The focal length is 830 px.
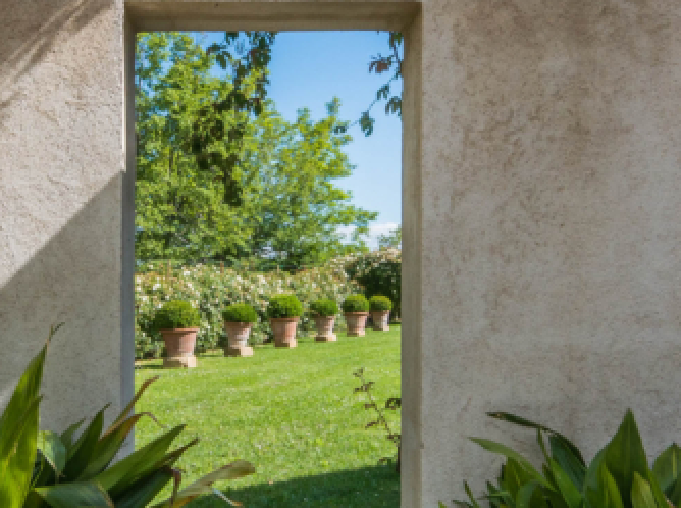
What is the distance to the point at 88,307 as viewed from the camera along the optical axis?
7.19 ft

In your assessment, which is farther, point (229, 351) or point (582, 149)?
point (229, 351)

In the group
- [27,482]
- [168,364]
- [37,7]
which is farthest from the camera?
[168,364]

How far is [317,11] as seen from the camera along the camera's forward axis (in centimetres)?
240

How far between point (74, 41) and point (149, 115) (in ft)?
57.4

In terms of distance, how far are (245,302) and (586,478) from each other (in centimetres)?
1115

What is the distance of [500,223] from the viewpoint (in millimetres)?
2373

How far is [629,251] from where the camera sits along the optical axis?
243 centimetres

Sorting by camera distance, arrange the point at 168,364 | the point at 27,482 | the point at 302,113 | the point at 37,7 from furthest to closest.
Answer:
the point at 302,113 > the point at 168,364 > the point at 37,7 > the point at 27,482

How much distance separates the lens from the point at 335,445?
6.41 metres

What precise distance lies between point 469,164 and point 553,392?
68cm

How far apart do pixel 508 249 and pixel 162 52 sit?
1848cm

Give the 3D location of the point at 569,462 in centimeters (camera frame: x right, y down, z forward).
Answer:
(59, 55, 225)

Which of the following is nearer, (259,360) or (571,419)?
(571,419)

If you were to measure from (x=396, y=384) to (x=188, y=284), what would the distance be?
4571 mm

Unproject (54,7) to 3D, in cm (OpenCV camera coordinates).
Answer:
(-79, -68, 222)

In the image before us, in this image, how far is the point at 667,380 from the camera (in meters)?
2.43

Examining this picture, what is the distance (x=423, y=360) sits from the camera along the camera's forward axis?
2316 mm

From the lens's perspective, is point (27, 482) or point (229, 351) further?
point (229, 351)

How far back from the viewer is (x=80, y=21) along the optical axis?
7.32 ft

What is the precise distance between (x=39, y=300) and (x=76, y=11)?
2.64 feet

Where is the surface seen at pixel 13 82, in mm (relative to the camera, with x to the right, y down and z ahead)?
(-906, -473, 2202)

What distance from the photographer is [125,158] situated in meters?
2.29
